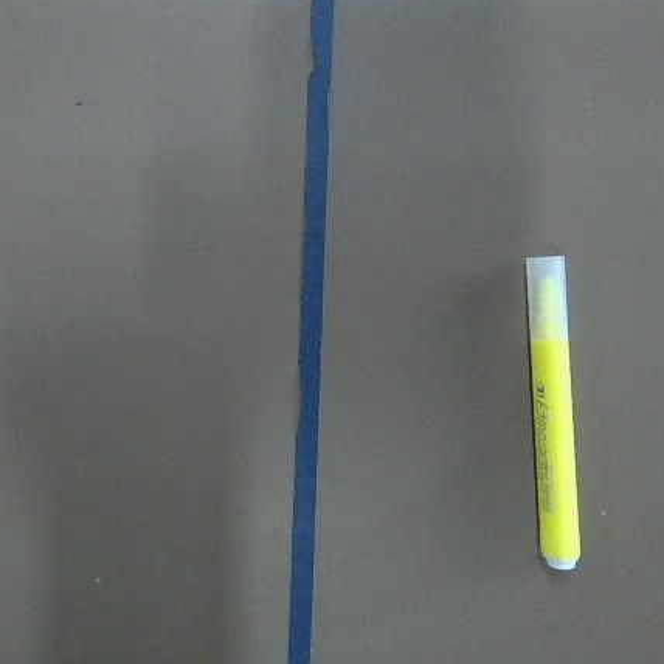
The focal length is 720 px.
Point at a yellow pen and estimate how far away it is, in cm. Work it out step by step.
Location: (546, 272)
Edges: (544, 258), (561, 569)
Size in pixels = sqrt((561 - 544)**2 + (569 - 258)**2) = 311 px
Real size ~ 13.3 cm
Distance from the camera = focal length * real size / size in pixels = 720 * 13.3 / 311 = 30.8 cm
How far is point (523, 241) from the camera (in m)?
0.314
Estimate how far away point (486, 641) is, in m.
0.318
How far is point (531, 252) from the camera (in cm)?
31.4
